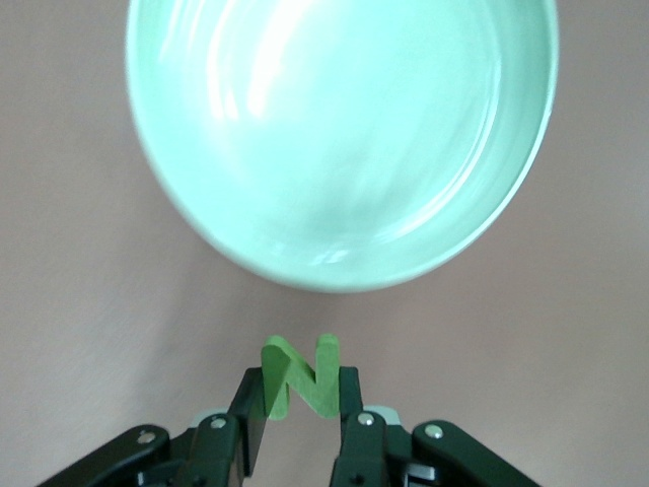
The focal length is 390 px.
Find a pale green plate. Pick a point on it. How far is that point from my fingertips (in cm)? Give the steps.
Where the fingertips would meet: at (300, 388), depth ≈ 16.4 cm
Pale green plate: at (335, 142), depth ≈ 20.4 cm
Ahead = object depth − fingertip depth = 20.4 − 16.4 = 4.0 cm
Right of the fingertips ≈ 1.5 cm
Down from the fingertips ≈ -11.3 cm
Total distance = √(ahead² + right² + down²) = √(4.0² + 1.5² + (-11.3)²) = 12.1 cm
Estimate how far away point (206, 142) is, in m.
0.192
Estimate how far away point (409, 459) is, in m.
0.106
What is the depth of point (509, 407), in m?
0.275
